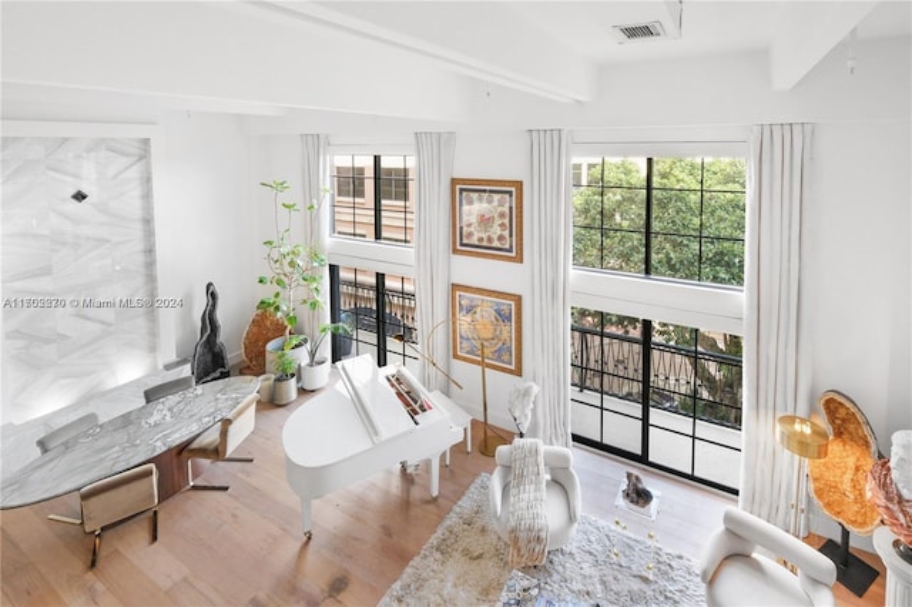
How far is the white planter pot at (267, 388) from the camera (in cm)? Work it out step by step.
Opposite edges: (267, 373), (265, 402)
Real size ≈ 38.4 cm
Size in pixels = sqrt((267 - 265)^2 + (402 - 373)^2) = 29 px
Focal length ≈ 550 px
Distance = focal length * real size / size in pixels = 550 * 38.4 / 29 = 728.3 cm
